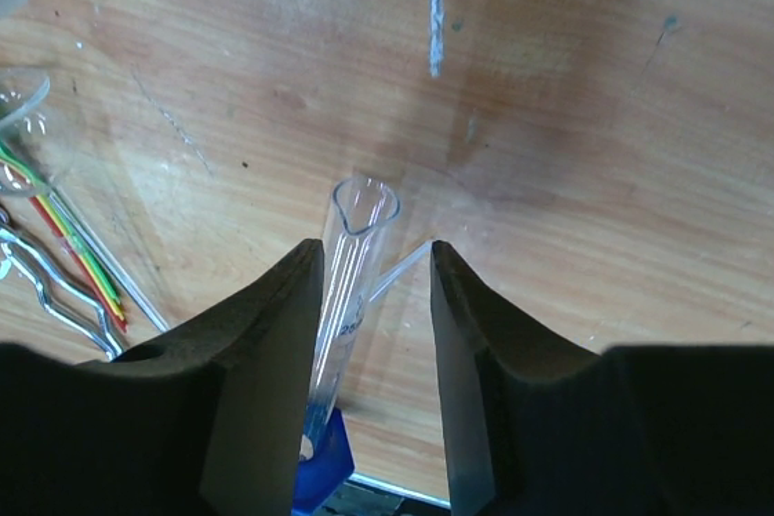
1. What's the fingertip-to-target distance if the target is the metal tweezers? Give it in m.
Approx. 0.181 meters
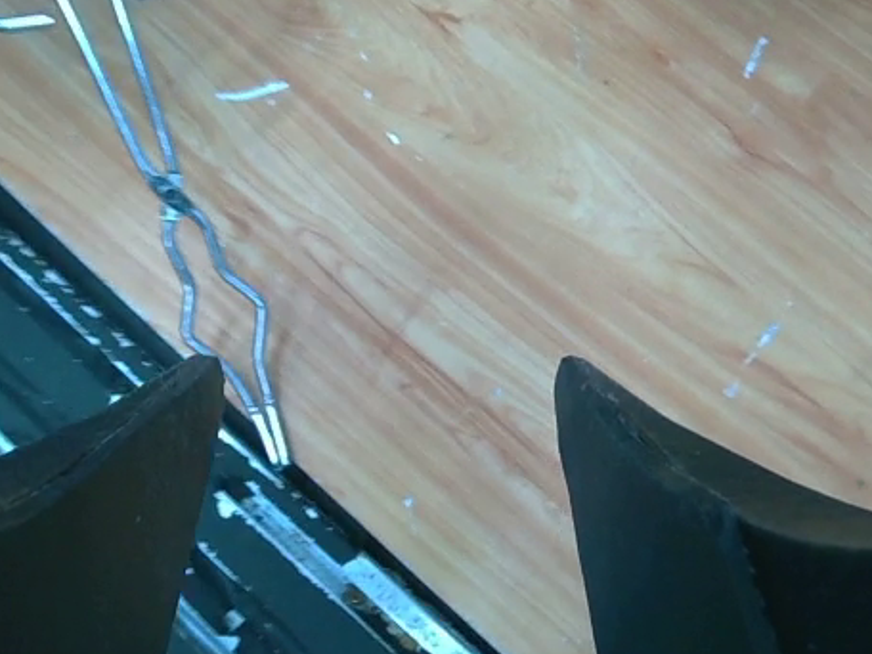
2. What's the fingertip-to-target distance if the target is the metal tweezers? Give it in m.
Approx. 0.229 meters
